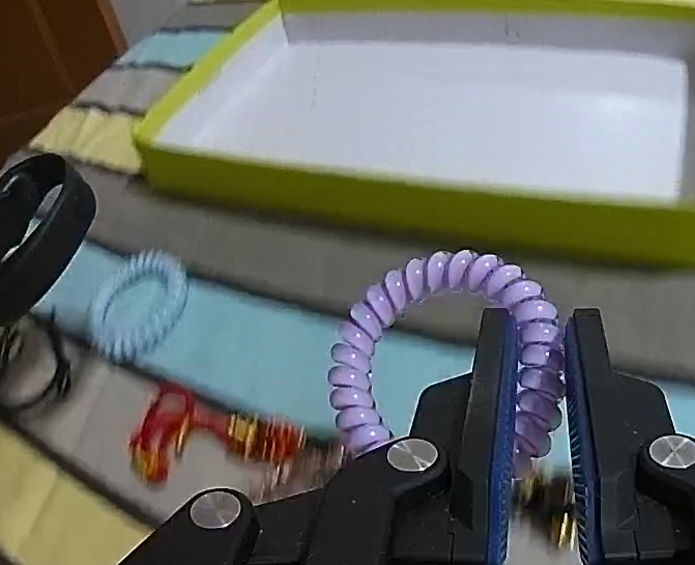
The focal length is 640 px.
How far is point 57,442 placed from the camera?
244 millimetres

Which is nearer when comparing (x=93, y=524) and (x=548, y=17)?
(x=93, y=524)

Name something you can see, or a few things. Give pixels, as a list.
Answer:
- black cord [32, 366]
- light blue coil tie [141, 293]
- purple coil hair tie [426, 283]

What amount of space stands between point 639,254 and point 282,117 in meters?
0.209

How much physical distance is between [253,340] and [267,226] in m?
0.061

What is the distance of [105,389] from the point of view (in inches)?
10.04

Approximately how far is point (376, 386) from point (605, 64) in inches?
8.16

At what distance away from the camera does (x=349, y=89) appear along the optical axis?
344 mm

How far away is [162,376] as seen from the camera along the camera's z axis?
25.0 cm

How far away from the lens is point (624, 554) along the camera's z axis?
2.46 inches

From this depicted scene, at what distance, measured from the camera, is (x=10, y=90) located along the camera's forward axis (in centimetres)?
114.2

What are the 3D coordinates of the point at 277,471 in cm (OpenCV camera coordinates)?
(-2.6, 6.3, 20.9)

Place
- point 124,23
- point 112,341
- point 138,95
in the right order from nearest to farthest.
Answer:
point 112,341 → point 138,95 → point 124,23

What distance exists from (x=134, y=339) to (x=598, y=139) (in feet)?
0.728

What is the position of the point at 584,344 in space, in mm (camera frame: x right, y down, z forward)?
(38, 11, 100)

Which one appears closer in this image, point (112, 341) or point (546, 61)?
point (112, 341)

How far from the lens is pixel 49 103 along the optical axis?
115.8cm

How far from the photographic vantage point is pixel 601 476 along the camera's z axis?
0.072m
